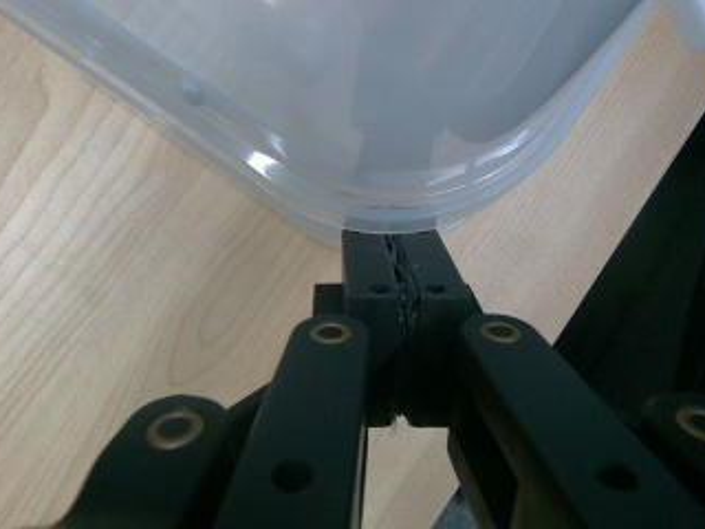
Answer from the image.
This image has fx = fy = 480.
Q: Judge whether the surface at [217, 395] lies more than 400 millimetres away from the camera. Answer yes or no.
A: No
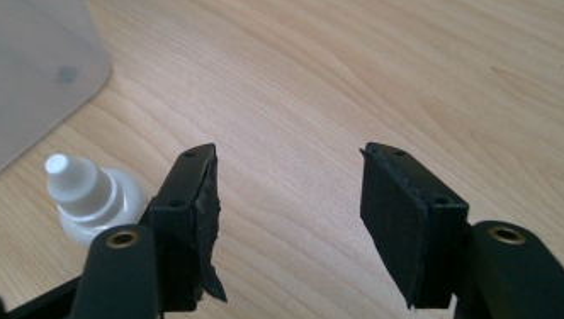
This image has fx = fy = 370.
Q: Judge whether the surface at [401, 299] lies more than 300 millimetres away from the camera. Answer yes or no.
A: No
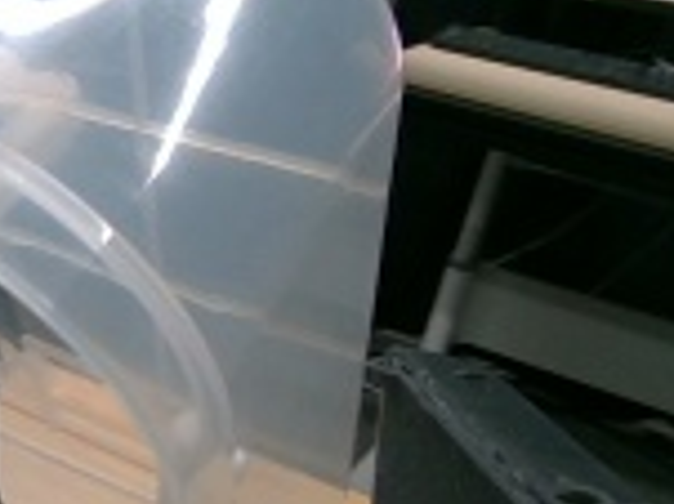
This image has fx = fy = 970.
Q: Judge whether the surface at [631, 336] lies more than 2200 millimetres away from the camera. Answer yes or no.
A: No
